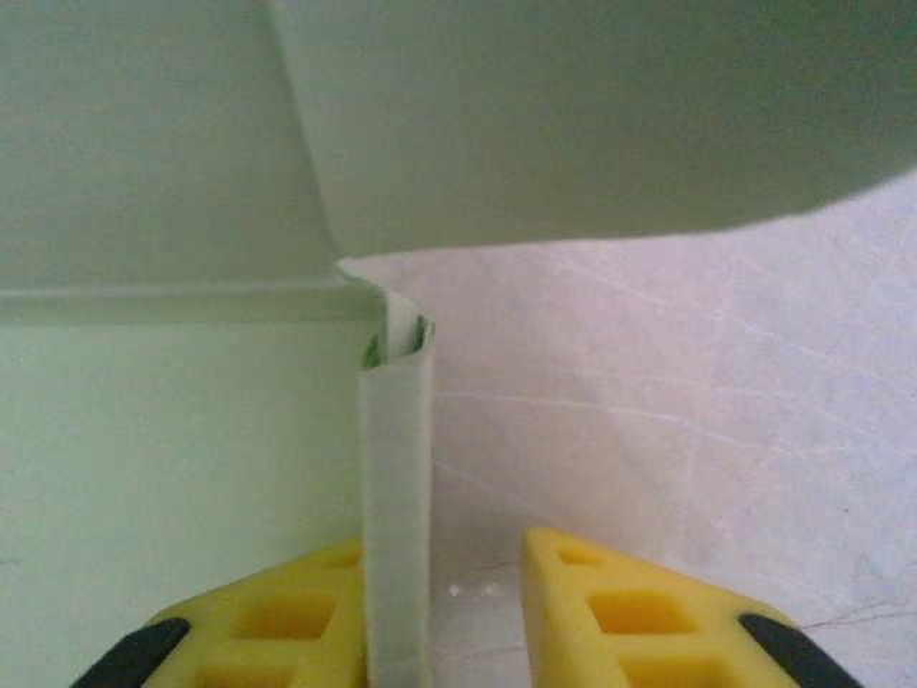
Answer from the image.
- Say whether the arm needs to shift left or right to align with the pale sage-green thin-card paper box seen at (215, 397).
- left
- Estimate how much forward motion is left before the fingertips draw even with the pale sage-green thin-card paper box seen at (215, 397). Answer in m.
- about 0.010 m
